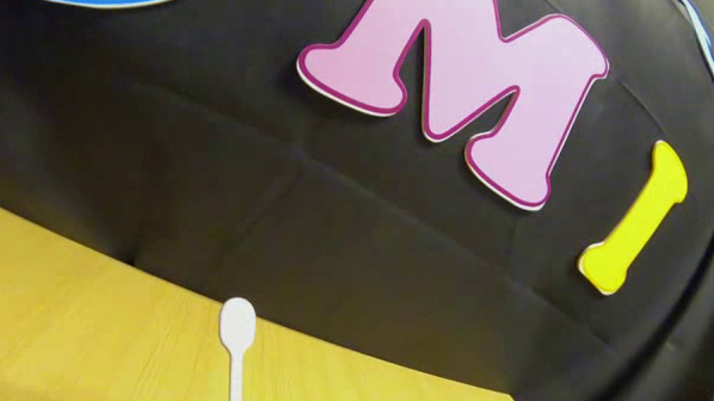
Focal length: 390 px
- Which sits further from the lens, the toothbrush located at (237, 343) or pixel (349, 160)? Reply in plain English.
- In terms of distance to the camera, between pixel (349, 160) and the toothbrush located at (237, 343) the larger belongs to pixel (349, 160).
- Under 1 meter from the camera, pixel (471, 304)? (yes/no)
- yes
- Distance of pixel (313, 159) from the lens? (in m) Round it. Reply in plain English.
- Seen from the camera, pixel (313, 159) lies at a depth of 0.41 meters.
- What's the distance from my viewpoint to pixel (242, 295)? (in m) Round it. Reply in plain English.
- The z-distance from the camera to pixel (242, 295) is 0.46 meters.
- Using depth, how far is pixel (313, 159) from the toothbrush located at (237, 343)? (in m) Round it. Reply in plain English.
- A straight line from pixel (313, 159) to the toothbrush located at (237, 343) would be 0.29 meters long.
